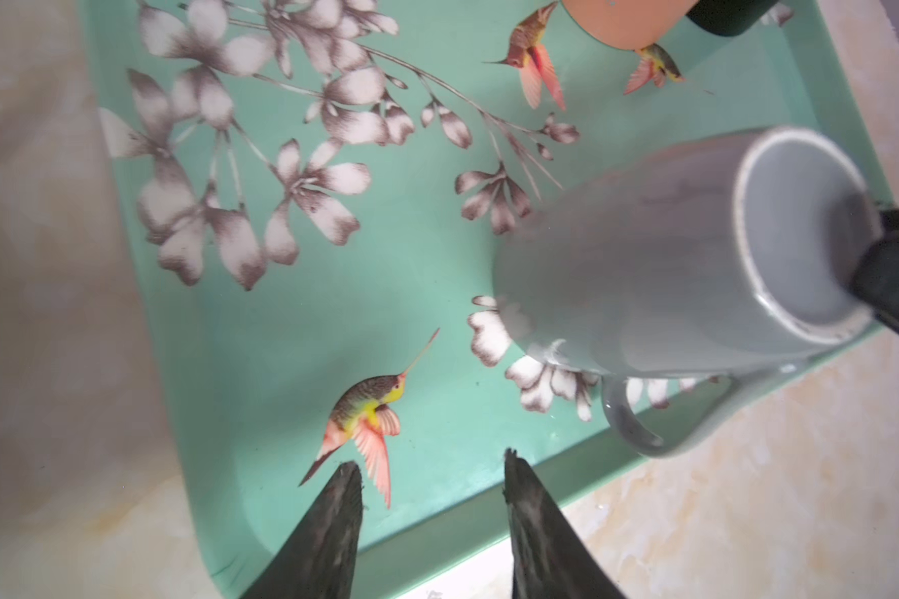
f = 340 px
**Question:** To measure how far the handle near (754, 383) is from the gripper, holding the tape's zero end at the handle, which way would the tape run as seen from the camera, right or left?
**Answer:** left

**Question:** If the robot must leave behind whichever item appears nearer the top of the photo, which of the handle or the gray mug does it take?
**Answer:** the handle

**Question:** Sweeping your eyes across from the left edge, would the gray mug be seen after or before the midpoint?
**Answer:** after

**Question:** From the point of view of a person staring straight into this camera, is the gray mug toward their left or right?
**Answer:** left

